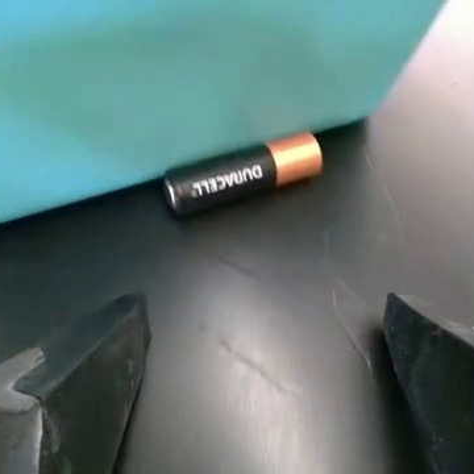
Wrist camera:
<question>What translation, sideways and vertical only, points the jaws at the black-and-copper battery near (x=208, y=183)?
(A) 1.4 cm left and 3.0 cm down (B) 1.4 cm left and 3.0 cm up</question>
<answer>B</answer>
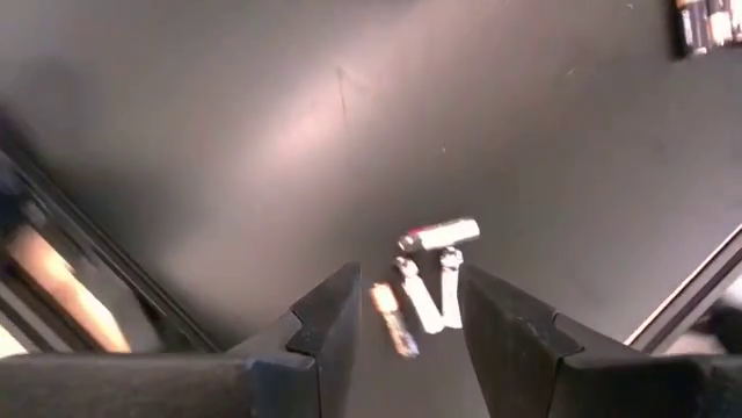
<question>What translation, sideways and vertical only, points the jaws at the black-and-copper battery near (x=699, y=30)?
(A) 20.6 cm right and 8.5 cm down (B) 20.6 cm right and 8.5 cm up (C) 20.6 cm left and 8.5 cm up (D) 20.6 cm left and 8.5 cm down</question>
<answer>B</answer>
